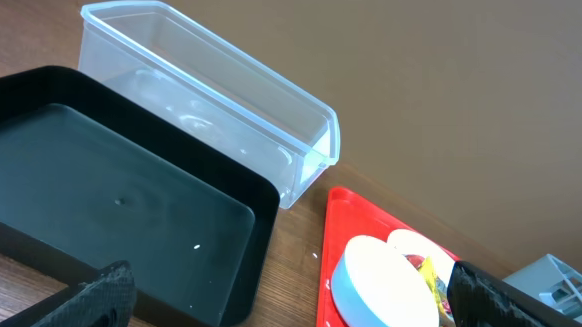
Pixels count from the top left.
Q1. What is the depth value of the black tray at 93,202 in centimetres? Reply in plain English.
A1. The camera is 27.5 centimetres from the black tray at 93,202.

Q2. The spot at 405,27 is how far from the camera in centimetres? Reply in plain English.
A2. About 51.9 centimetres.

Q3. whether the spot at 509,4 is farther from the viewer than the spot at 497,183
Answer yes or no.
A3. No.

